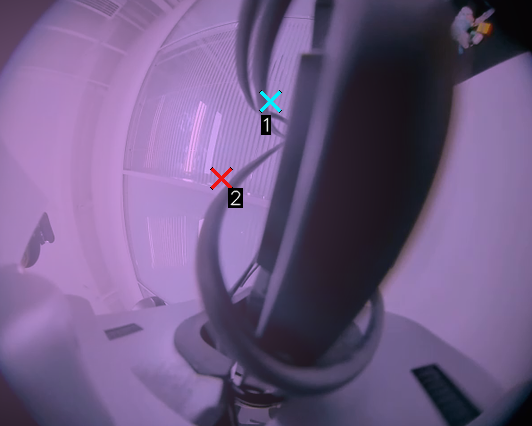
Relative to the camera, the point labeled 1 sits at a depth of 462 mm.
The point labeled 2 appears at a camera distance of 587 mm.
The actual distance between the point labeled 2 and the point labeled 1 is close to 388 mm.
